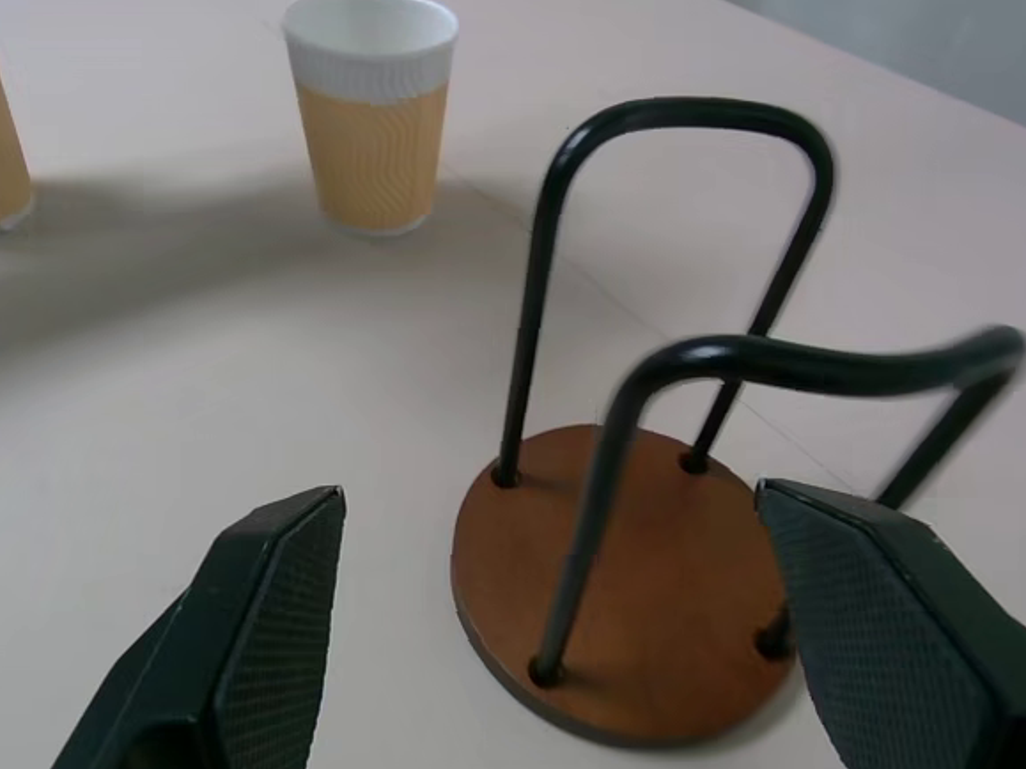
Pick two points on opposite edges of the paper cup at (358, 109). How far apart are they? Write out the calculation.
Actual size ~ 6.0 cm
Edge pixels: (300, 101), (442, 122)
Size in the image = sqrt((442 - 300)**2 + (122 - 101)**2) = 144 px
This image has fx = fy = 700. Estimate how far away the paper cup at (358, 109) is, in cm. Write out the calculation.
Distance from the camera = focal length * actual size / size in the image = 700 * 6.0 / 144 = 29.2 cm
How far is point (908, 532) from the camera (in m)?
0.077
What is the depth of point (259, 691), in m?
0.068
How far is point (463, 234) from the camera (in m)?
0.330
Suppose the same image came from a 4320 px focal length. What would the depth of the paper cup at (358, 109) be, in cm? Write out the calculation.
Distance from the camera = focal length * actual size / size in the image = 4320 * 6.0 / 144 = 180.0 cm
